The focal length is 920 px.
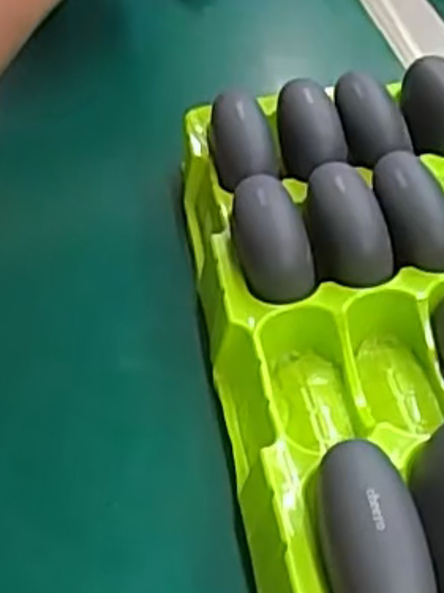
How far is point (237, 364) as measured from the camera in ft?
1.07

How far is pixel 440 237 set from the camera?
0.34m

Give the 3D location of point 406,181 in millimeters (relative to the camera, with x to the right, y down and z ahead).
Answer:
(70, -44, 351)

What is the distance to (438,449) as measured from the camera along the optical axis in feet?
0.87

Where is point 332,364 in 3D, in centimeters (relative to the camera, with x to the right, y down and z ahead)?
(4.1, 2.5, 34.1)

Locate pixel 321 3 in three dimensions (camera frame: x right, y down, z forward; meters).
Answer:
(0.078, -0.227, 0.735)

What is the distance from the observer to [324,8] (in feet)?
2.43

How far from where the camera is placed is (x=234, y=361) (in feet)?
1.08

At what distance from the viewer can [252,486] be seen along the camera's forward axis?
0.28 m

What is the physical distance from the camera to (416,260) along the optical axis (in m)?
0.34

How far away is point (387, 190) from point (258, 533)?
5.98 inches

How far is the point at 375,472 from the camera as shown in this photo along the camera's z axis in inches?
9.69

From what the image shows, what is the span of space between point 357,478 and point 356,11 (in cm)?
51.5

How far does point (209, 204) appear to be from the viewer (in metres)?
0.42
